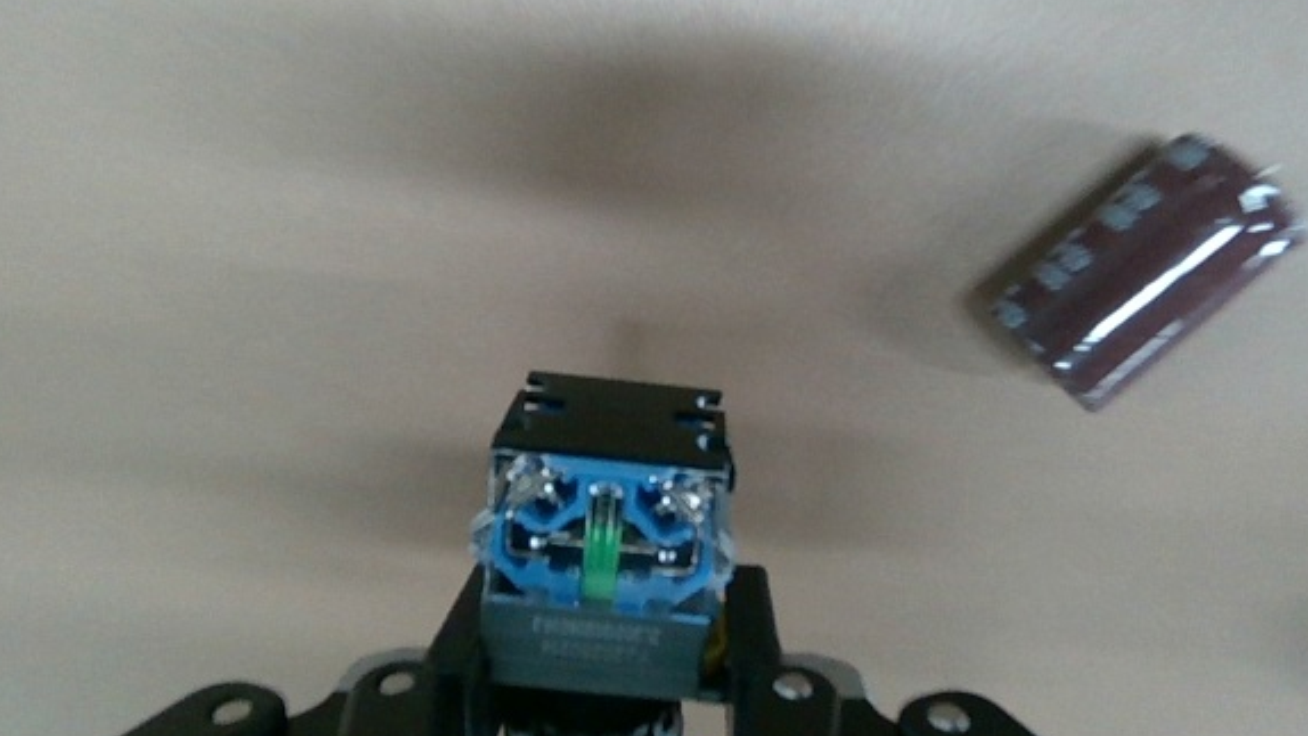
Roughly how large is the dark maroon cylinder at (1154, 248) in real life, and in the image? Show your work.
Physical size ≈ 5.4 cm
Edges: (1026, 356), (1255, 165)
Size in the image = sqrt((1255 - 1026)^2 + (356 - 165)^2) = 298 px
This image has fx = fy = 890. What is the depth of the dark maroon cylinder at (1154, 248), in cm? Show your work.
Distance from the camera = focal length * physical size / size in the image = 890 * 5.4 / 298 = 16.1 cm
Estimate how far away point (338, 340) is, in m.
0.20
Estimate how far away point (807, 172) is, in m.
0.18
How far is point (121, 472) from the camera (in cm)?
20.6
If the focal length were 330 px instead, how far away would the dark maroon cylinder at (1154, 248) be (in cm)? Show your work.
Distance from the camera = focal length * physical size / size in the image = 330 * 5.4 / 298 = 6.0 cm
